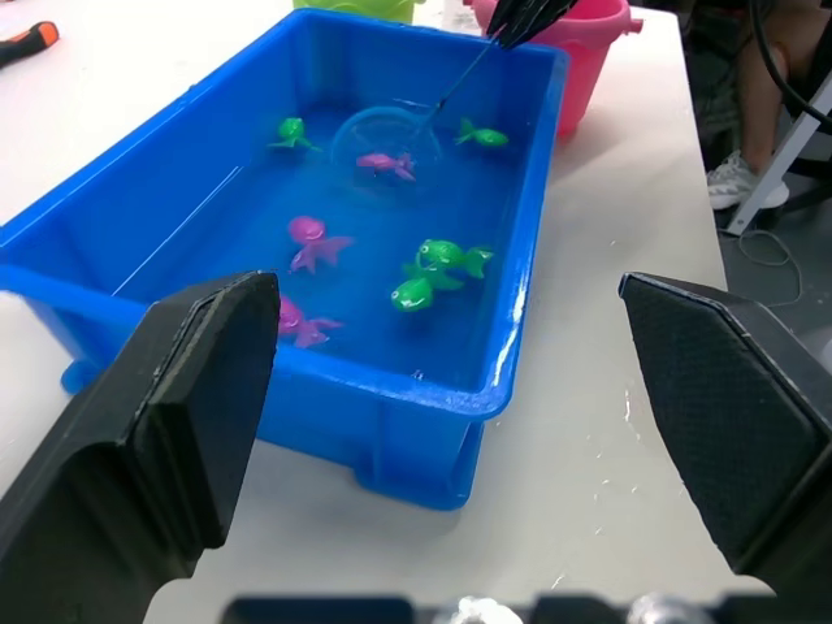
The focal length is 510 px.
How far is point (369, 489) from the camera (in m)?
0.199
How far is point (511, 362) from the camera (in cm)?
15.9
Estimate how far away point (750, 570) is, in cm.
6.5
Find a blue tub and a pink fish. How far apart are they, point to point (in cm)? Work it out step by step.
Blue tub: at (189, 202), depth: about 25.9 cm
Pink fish: at (307, 230), depth: about 27.2 cm
Difference in the image plane: about 6.0 cm
Depth difference = 27.2 - 25.9 = 1.3 cm
Straight-line distance = sqrt(difference in the image plane^2 + depth difference^2) = sqrt(6.0^2 + 1.3^2) = 6.1 cm
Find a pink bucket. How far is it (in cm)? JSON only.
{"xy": [593, 25], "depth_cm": 31.4}
